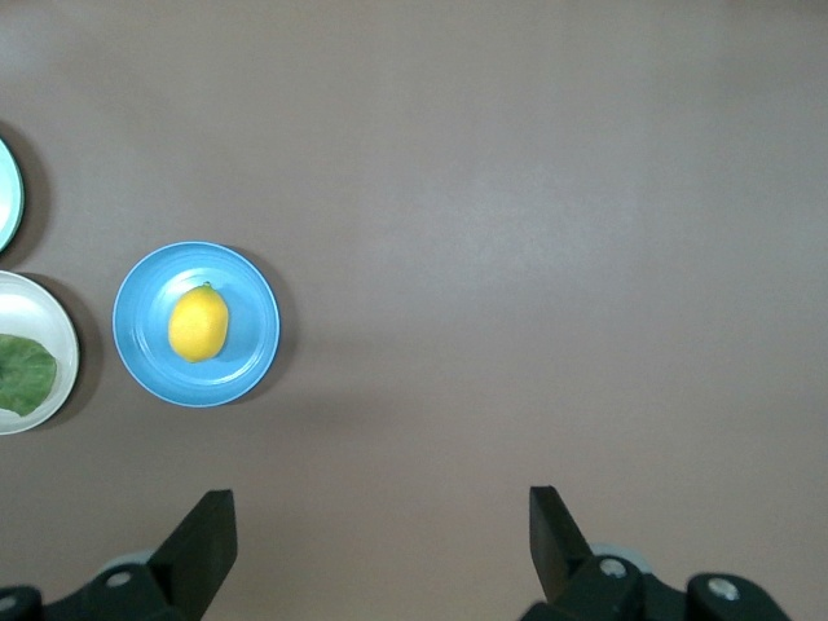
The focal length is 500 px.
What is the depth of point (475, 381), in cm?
62.5
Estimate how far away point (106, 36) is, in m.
0.60
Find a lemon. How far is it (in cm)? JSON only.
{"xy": [197, 330], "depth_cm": 55.8}
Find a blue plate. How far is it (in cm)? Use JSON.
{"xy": [176, 268], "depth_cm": 60.9}
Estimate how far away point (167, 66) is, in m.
0.60
